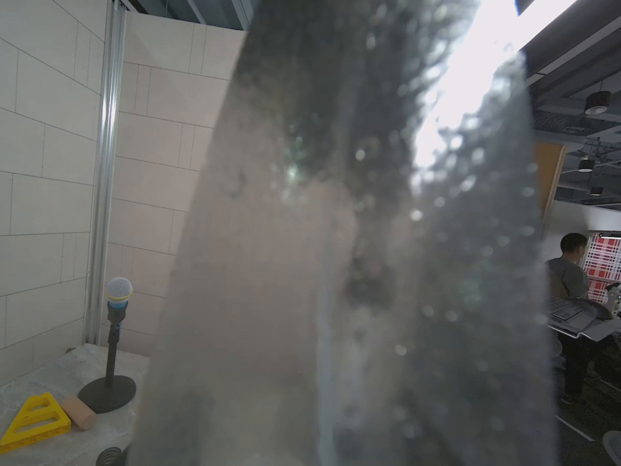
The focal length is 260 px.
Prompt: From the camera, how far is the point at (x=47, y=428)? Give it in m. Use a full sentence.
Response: The estimated depth of the point at (x=47, y=428) from the camera is 0.467 meters.

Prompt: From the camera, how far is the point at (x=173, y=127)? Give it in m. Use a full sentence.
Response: The estimated depth of the point at (x=173, y=127) from the camera is 0.764 meters.

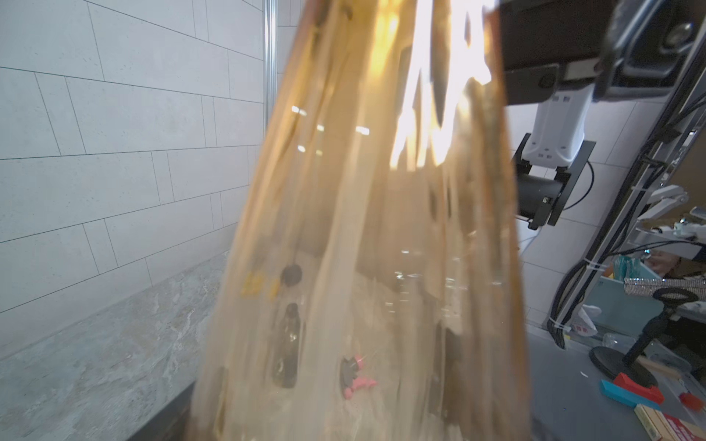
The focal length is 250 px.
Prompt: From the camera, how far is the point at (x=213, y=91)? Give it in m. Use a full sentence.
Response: The estimated depth of the point at (x=213, y=91) from the camera is 0.691 meters.

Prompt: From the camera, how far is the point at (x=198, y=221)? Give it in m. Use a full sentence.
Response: The estimated depth of the point at (x=198, y=221) from the camera is 0.756 meters.

